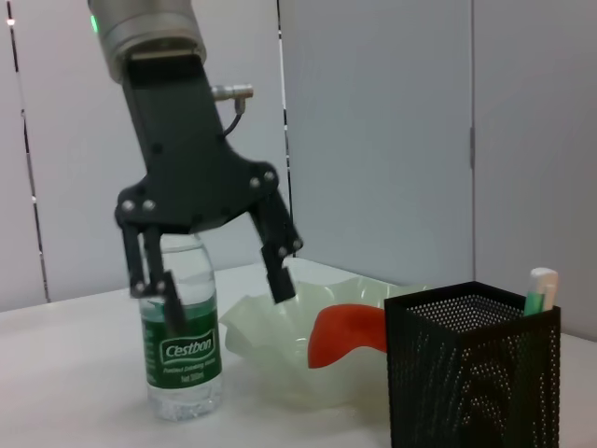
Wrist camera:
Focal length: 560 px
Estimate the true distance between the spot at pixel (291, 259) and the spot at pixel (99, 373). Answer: 49.6 cm
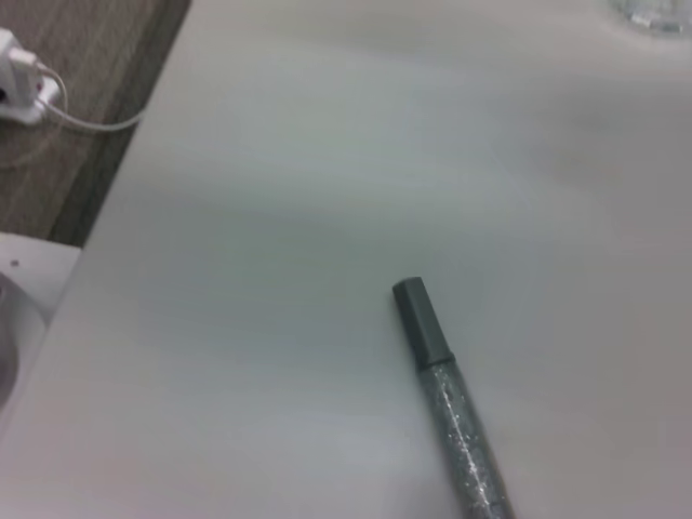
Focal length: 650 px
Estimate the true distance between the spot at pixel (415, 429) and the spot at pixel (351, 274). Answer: 6.1 cm
